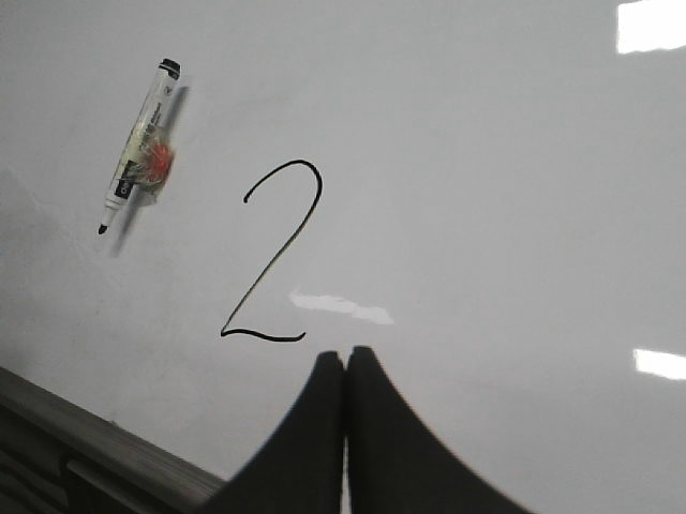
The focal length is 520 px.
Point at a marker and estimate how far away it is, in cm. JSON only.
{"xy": [165, 79], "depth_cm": 39.0}
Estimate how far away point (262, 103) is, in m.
0.36
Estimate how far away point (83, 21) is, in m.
0.53
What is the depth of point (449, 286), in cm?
25.9
